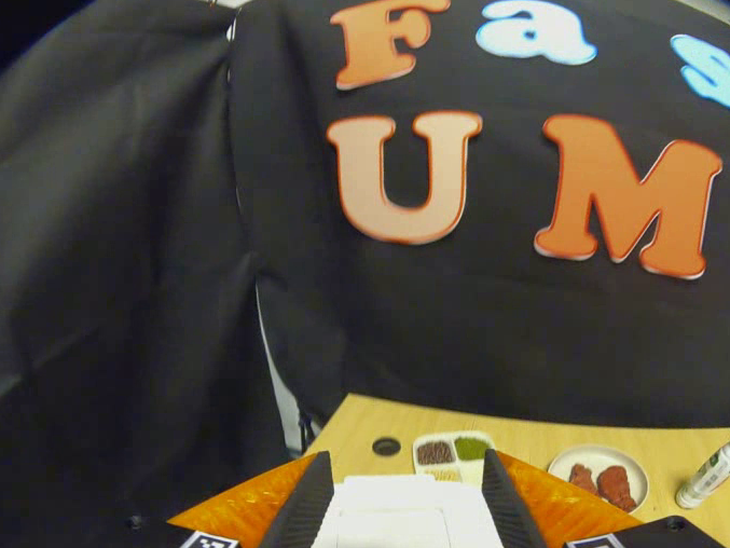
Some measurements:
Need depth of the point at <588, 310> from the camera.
About 57.7 centimetres.

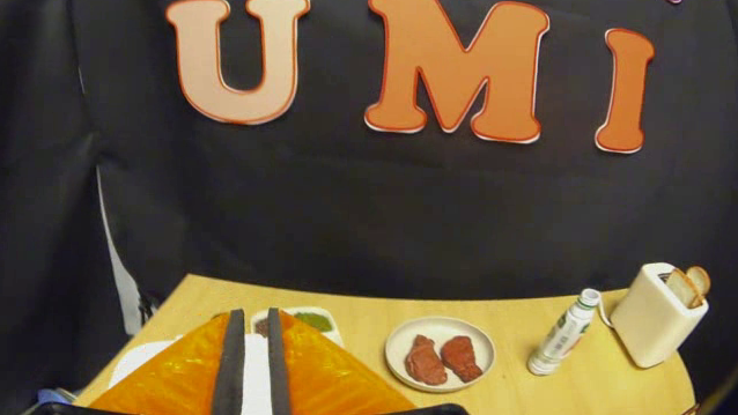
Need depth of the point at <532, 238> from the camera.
About 80.3 centimetres.

